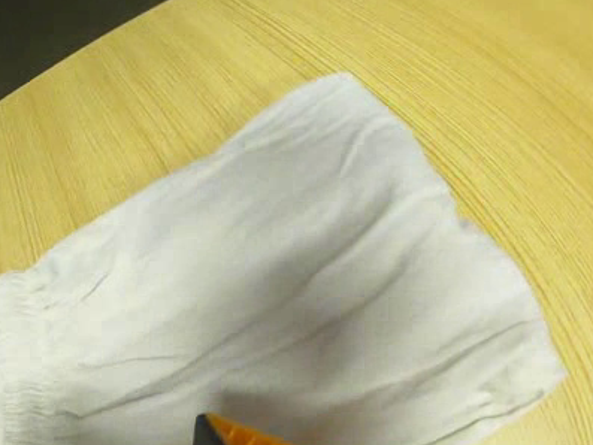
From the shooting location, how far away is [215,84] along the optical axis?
0.370 meters

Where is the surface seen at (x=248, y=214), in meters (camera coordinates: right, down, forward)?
(-0.025, -0.005, 0.251)

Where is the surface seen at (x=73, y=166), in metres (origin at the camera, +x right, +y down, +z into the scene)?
(-0.176, -0.052, 0.351)

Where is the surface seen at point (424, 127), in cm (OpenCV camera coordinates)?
(9.2, -6.8, 31.3)

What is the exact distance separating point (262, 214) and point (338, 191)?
4.2 cm

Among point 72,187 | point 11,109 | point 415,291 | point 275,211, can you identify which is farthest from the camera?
point 11,109

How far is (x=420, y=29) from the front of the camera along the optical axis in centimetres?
36.3

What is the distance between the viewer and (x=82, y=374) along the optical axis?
0.218 meters

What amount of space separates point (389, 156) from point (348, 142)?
0.025 meters

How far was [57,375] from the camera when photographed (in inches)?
8.54

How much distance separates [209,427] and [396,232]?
120 mm

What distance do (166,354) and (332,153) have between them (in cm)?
14.1

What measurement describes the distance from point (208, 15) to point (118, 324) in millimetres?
345

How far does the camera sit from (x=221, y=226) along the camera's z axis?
0.828ft

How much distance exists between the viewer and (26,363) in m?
0.219

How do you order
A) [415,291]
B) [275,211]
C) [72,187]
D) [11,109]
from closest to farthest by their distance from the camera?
[415,291], [275,211], [72,187], [11,109]

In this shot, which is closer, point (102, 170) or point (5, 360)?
point (5, 360)

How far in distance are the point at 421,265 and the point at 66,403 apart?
18.7 centimetres

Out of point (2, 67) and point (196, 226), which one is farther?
point (2, 67)

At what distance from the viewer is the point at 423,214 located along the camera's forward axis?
211 millimetres

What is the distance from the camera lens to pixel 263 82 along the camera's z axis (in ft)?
1.182

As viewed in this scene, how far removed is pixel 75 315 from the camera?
0.236 m
